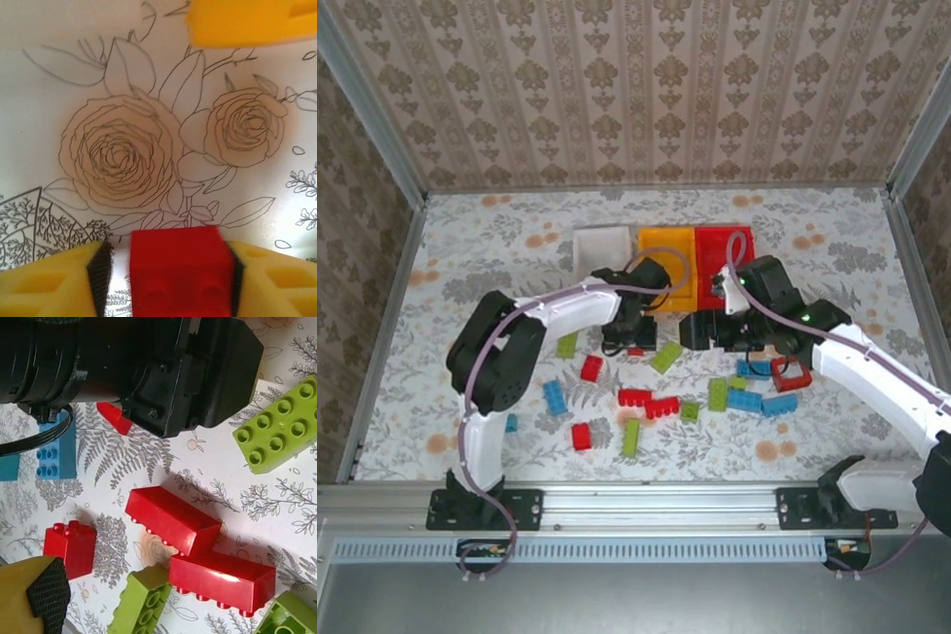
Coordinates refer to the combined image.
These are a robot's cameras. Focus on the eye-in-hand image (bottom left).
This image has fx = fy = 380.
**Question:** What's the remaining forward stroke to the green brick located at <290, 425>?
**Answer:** 5.3 in

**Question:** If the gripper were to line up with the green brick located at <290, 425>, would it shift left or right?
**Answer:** Right

